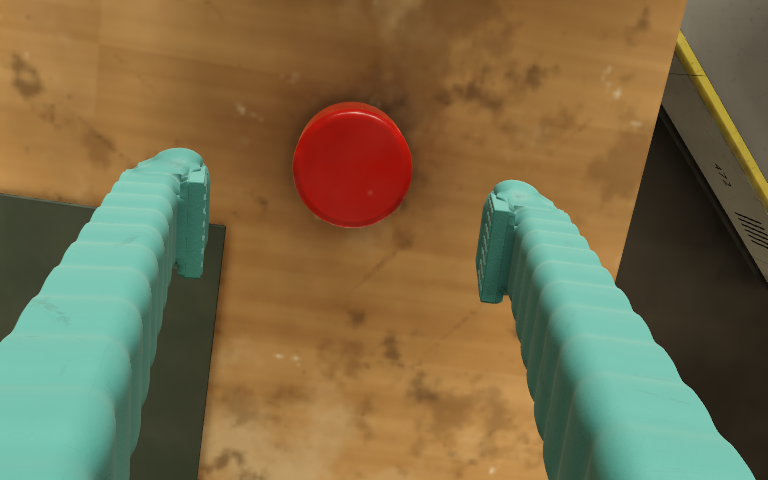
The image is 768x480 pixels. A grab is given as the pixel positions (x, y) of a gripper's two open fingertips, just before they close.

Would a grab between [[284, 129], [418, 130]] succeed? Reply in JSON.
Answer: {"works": true}

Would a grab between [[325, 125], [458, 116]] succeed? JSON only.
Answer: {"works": false, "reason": "finger_hits_object"}

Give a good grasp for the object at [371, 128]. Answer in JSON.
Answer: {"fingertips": [[277, 167], [424, 155]]}

